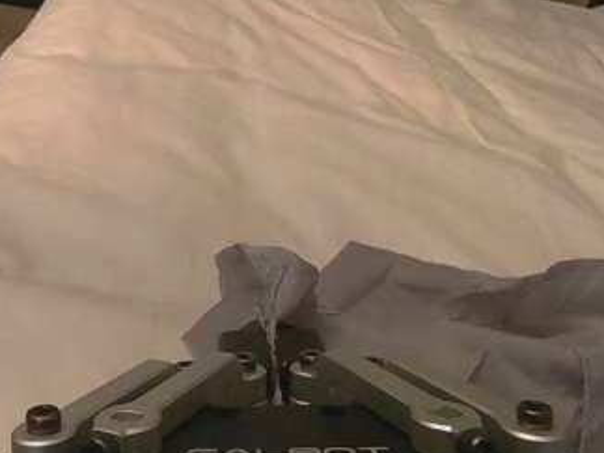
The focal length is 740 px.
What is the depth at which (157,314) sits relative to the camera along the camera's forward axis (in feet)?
1.201

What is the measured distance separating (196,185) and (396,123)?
0.242 meters

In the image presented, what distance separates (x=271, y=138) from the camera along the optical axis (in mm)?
559

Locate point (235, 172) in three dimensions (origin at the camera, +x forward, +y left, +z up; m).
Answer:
(0.506, 0.046, 0.038)

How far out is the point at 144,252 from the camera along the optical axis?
40.6cm

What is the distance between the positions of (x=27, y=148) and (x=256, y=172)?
157mm

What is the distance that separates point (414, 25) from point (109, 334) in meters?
0.807

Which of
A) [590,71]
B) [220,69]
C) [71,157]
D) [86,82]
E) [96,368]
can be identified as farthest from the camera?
[590,71]

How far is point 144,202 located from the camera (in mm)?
447

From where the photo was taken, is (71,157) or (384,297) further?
(71,157)

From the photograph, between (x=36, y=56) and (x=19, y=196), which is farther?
(x=36, y=56)

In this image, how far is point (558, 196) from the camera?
0.602 m

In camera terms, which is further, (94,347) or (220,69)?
(220,69)

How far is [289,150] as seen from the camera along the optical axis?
1.809 ft

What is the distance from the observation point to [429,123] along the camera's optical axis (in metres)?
0.706

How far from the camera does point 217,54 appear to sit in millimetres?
707

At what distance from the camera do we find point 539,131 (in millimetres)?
773

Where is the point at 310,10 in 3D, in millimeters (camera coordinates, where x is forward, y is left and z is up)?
(982, -11, 293)

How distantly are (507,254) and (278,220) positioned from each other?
16.2 centimetres

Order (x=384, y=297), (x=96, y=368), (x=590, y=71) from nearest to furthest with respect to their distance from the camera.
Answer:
1. (x=96, y=368)
2. (x=384, y=297)
3. (x=590, y=71)

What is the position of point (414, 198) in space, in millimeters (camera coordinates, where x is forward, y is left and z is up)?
(539, -80, 21)

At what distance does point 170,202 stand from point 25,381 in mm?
176

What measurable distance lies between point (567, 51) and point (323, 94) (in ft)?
1.921
